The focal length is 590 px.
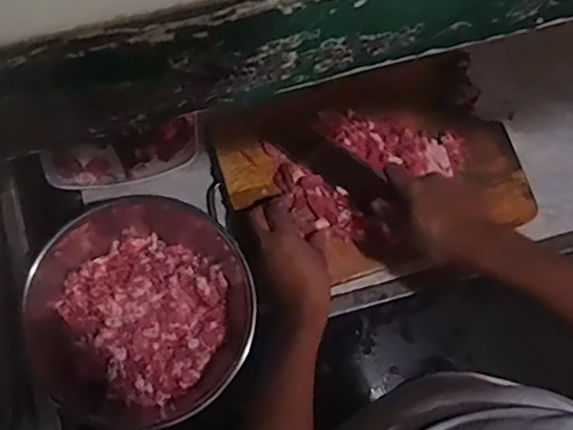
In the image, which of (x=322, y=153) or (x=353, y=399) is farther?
(x=353, y=399)

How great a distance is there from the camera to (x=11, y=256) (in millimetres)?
695

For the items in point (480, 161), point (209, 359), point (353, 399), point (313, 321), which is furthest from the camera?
point (353, 399)

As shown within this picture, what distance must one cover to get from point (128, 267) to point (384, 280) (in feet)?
1.028

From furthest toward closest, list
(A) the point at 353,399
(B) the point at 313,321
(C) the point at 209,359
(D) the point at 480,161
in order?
(A) the point at 353,399 → (D) the point at 480,161 → (C) the point at 209,359 → (B) the point at 313,321

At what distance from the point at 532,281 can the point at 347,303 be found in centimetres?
25.2

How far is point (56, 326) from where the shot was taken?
661 mm

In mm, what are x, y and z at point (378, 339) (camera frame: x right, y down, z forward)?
(227, 309, 1472)

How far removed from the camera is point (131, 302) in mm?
668

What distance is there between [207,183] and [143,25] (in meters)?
0.680

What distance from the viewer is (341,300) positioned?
2.419 feet

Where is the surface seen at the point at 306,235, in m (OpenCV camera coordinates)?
(0.024, 0.025, 0.722)

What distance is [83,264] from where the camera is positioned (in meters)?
0.699

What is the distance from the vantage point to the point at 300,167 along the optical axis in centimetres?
74.3

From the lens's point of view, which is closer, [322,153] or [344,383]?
[322,153]

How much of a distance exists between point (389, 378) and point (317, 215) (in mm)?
856

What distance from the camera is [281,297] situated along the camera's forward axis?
63.8 centimetres

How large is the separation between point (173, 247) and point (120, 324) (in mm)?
113

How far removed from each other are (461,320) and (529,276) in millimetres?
1027

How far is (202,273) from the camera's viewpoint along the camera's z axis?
0.706 m

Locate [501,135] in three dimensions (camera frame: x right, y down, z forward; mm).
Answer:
(280, -103, 779)

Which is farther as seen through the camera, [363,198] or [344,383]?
[344,383]

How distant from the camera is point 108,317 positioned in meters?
0.662
